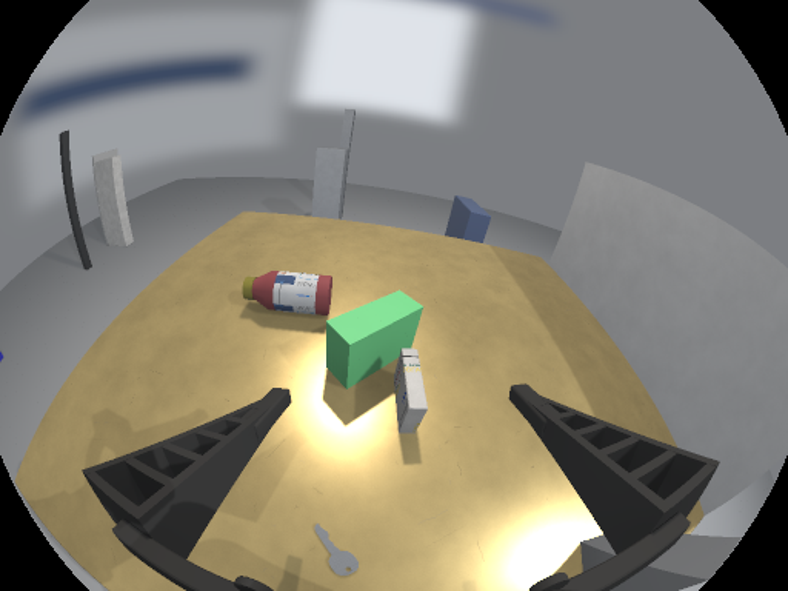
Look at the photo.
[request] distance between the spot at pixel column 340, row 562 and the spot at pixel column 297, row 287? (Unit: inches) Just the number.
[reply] 10.8
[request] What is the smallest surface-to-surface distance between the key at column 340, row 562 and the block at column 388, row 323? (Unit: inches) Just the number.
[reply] 5.2
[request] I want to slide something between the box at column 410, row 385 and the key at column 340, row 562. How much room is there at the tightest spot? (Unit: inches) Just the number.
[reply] 4.2
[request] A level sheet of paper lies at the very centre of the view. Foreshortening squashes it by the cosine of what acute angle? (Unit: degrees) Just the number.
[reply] 56
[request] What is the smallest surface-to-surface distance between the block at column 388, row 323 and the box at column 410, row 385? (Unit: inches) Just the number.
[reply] 0.7
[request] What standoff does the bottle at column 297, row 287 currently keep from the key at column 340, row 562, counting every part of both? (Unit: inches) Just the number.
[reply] 8.9
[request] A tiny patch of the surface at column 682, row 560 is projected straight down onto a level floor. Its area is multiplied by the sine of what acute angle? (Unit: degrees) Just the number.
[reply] 30
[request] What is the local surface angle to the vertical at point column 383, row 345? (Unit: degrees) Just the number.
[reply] 0
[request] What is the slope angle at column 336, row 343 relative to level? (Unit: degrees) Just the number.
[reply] 89
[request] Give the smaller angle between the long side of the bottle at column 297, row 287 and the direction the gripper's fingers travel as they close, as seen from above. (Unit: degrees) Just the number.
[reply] 5
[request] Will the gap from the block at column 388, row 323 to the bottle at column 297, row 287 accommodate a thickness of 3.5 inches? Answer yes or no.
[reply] no
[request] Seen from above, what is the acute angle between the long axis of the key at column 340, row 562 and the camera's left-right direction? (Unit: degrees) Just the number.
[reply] 54
